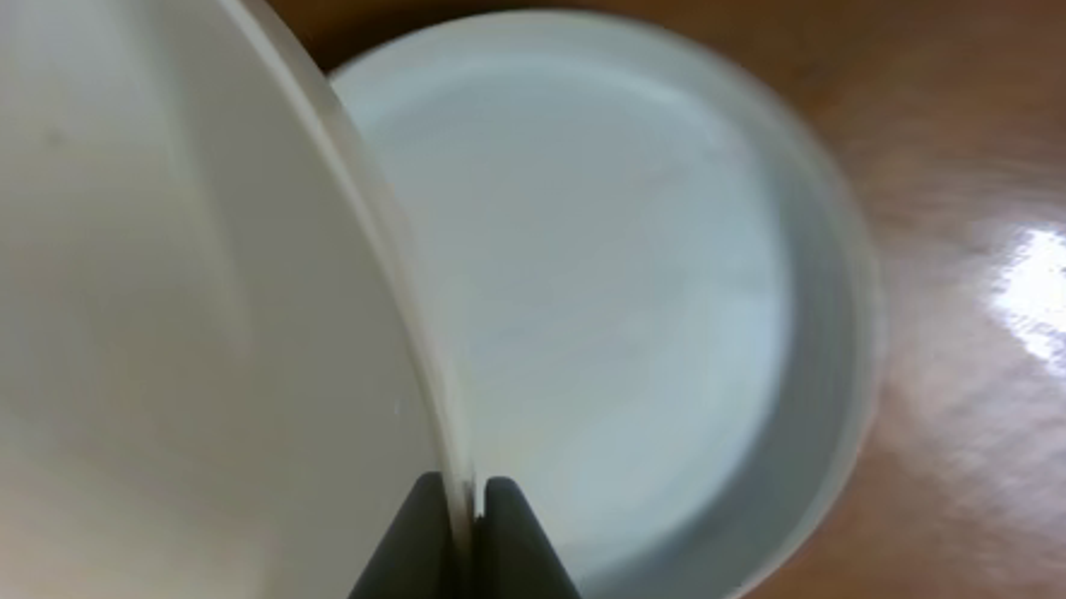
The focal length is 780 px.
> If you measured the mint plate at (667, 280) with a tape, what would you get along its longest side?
184 mm
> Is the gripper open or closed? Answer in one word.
Closed
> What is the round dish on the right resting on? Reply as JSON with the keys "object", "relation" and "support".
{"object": "round dish", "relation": "on", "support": "shiny surface"}
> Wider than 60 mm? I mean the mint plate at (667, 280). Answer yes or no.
Yes
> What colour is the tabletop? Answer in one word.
Brown
